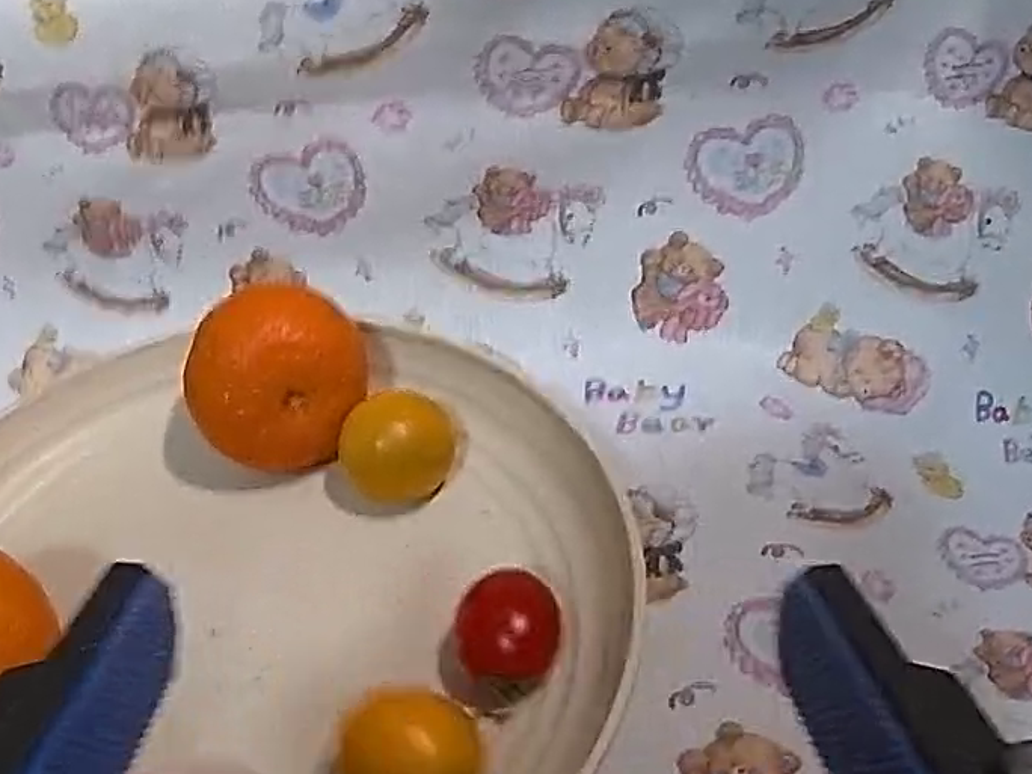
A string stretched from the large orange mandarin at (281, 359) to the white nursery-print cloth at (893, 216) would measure 18.5 centimeters.
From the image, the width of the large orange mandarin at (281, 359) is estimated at 4.5 centimeters.
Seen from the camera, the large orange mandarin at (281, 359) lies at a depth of 23.1 centimeters.
